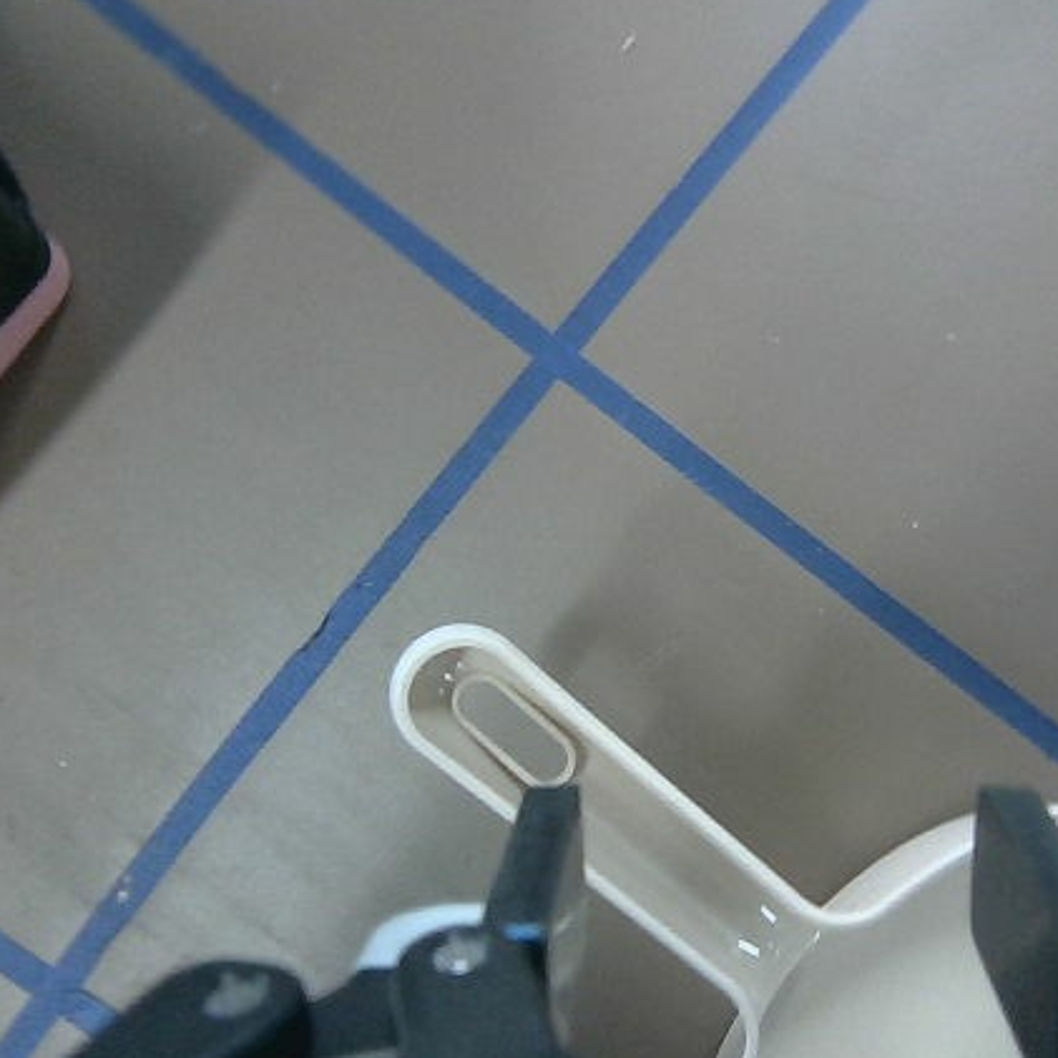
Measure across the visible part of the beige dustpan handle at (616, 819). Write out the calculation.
True size ≈ 14.1 cm
Edge pixels: (408, 652), (794, 962)
Size in pixels = √((794 − 408)² + (962 − 652)²) = 495 px
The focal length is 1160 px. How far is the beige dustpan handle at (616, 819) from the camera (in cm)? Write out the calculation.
Depth = focal length × true size / size in pixels = 1160 × 14.1 / 495 = 33.0 cm
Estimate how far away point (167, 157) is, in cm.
34.7
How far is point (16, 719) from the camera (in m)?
0.326
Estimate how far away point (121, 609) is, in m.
0.330
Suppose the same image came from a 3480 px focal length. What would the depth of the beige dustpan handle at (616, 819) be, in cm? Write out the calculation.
Depth = focal length × true size / size in pixels = 3480 × 14.1 / 495 = 99.1 cm
